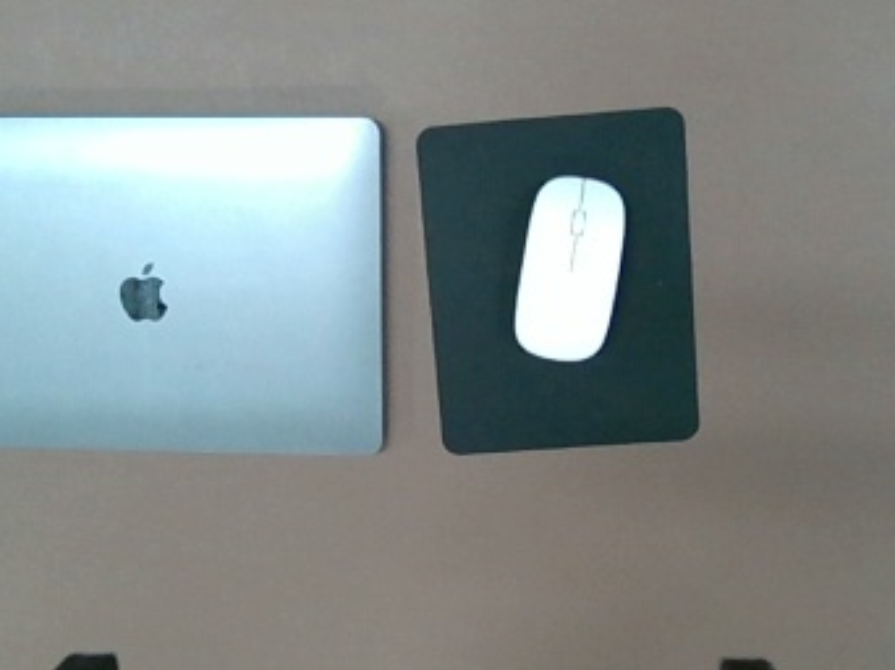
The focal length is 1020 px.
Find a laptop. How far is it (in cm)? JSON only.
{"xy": [155, 283], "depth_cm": 63.7}
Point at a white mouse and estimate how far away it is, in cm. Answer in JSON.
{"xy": [574, 231], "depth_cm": 60.8}
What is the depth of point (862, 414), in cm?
64.2
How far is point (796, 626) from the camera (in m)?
0.666
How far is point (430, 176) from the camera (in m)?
0.627
